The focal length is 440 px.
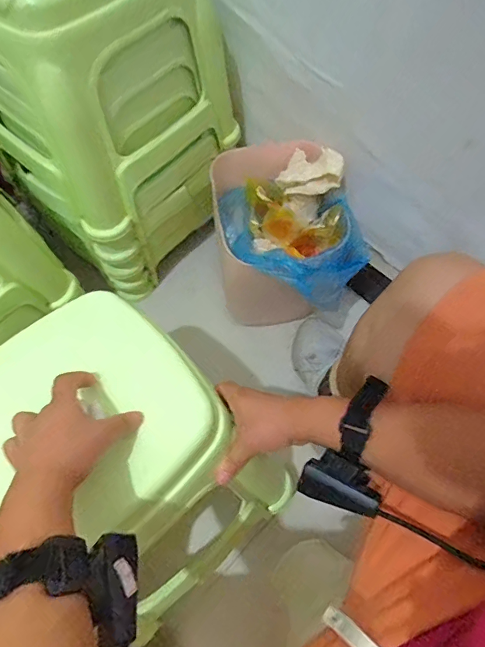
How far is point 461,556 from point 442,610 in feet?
0.144

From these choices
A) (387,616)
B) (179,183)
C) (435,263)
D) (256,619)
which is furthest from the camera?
(179,183)

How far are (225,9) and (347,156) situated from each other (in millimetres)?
291

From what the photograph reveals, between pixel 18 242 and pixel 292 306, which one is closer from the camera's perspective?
pixel 18 242

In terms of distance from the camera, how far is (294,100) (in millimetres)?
688

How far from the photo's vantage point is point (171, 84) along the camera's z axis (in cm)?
64.1

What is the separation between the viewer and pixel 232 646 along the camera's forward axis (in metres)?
0.664

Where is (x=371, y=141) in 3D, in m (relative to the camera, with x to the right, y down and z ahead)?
(0.183, -0.258, 0.619)

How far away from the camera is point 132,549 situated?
325 millimetres

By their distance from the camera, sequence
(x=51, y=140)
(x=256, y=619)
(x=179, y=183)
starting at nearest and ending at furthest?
(x=51, y=140) → (x=256, y=619) → (x=179, y=183)

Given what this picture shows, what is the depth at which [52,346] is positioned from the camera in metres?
0.486

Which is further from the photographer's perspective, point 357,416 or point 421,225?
point 421,225

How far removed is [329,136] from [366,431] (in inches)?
19.60

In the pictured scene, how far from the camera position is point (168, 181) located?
0.763 m

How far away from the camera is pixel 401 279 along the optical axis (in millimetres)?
412

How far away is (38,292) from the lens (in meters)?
0.679

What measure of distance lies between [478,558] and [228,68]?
717 mm

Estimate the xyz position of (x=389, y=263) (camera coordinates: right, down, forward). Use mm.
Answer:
(270, -111, 799)

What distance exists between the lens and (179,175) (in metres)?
0.764

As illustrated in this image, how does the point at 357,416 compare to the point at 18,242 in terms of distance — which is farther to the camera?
the point at 18,242

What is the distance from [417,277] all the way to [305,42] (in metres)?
0.393

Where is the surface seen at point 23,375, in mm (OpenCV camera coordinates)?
(-238, 56, 473)

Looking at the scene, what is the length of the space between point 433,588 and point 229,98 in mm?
731
